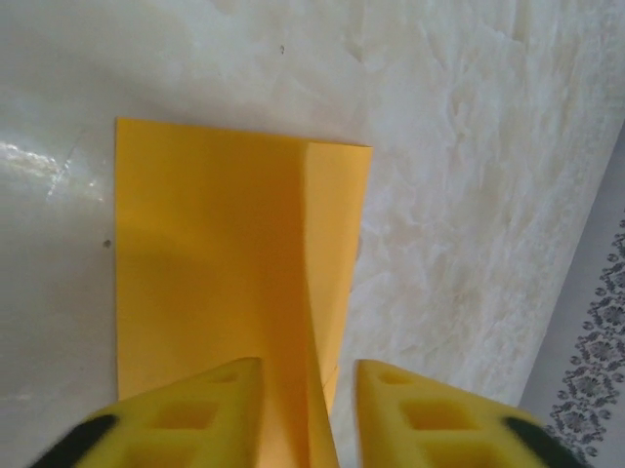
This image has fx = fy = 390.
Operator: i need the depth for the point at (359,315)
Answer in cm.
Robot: 18.4
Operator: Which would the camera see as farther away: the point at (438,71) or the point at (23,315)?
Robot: point at (438,71)
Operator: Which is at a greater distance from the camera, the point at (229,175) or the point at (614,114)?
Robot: point at (614,114)
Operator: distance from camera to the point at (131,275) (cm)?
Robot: 9.7
